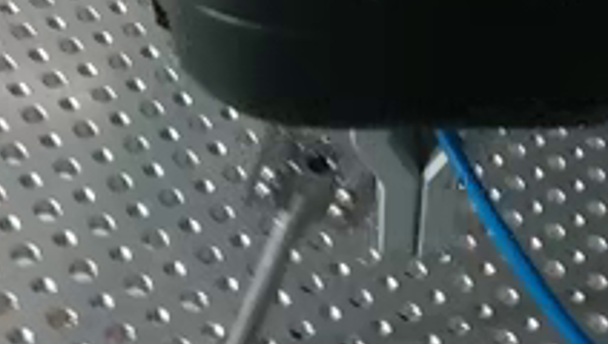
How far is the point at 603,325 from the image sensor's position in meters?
0.352

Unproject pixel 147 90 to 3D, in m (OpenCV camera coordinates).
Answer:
(-0.065, -0.034, 0.367)

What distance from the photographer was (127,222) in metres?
0.328

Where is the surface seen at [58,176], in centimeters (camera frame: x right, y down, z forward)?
(-9.2, 0.2, 33.3)

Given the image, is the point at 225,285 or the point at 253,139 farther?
the point at 253,139

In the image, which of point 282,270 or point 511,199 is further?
point 511,199

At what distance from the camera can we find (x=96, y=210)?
32.8 cm

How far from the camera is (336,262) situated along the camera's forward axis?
0.339 m

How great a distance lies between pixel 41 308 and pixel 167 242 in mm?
51

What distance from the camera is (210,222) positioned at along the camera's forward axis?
336mm

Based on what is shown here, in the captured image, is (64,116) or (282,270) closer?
(282,270)

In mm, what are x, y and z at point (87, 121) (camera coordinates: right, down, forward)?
(-85, -20, 351)

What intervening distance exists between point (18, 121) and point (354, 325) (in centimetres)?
15.1

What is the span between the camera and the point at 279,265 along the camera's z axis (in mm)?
243

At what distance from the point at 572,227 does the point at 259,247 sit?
14.1 centimetres

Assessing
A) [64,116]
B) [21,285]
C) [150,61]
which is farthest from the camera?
[150,61]

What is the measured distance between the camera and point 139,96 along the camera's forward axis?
1.195ft

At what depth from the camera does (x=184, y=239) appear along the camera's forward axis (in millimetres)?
330

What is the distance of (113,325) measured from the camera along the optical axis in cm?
30.4

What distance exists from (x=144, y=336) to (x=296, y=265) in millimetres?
64

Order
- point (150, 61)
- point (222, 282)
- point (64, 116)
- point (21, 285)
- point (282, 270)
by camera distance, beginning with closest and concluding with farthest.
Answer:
point (282, 270), point (21, 285), point (222, 282), point (64, 116), point (150, 61)

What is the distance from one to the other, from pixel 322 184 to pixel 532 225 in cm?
18.9

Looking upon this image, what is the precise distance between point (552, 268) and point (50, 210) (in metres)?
0.204
